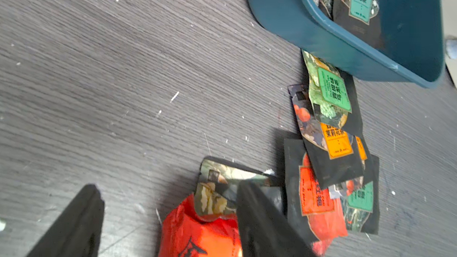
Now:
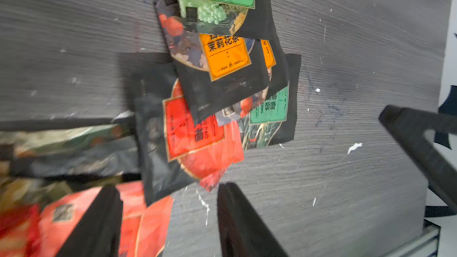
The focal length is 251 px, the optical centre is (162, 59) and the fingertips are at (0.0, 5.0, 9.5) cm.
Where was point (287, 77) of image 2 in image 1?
[373, 173]
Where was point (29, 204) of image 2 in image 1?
[226, 215]
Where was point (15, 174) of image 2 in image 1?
[219, 193]
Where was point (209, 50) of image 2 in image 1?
[327, 136]
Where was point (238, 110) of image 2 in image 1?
[345, 188]
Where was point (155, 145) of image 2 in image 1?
[294, 199]
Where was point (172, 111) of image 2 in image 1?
[303, 176]
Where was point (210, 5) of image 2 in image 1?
[326, 105]
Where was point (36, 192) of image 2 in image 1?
[229, 210]
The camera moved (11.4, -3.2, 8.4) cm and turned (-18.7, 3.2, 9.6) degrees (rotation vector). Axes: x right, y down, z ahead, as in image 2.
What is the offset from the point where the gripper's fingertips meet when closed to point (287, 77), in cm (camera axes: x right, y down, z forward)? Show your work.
In image 1: (373, 173)
Lens distortion: small
Without the rotation = (373, 173) rotated by (18.7, -3.2, -9.6) degrees = (346, 51)
Parallax in x = 346 - 287 = 59 px
Pixels from centre = 346 - 162 = 184 px
Depth = (focal length * move right - pixels from centre * move ahead) / parallax = (251 * 11.4 - 184 * 8.4) / 59 = (2861.4 - 1545.6) / 59 = 1315.8 / 59 = 22.3 cm
Right of the camera = (x - centre x) * depth / focal length = (287 - 162) * 22.3 / 251 = 11.1 cm
Down from the camera = (y - centre y) * depth / focal length = (77 - 59) * 22.3 / 251 = 1.6 cm
Offset = (right, down, depth) - fingertips = (11.1, 1.6, 22.3) - (0.0, 5.0, 9.5) = (11.1, -3.4, 12.8) cm
Is that point where the fingertips would close? no
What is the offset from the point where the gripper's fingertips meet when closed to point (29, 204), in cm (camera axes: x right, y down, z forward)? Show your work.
In image 1: (226, 215)
Lens distortion: small
Without the rotation = (226, 215) rotated by (18.7, -3.2, -9.6) degrees = (220, 107)
Parallax in x = 220 - 29 = 191 px
Pixels from centre = 220 - 162 = 58 px
Depth = (focal length * move right - pixels from centre * move ahead) / parallax = (251 * 11.4 - 58 * 8.4) / 191 = (2861.4 - 487.2) / 191 = 2374.2 / 191 = 12.4 cm
Right of the camera: about -6.6 cm
Down from the camera: about 6.7 cm
Offset = (right, down, depth) - fingertips = (-6.6, 6.7, 12.4) - (0.0, 5.0, 9.5) = (-6.6, 1.7, 2.9) cm
Is that point where the fingertips would close? no
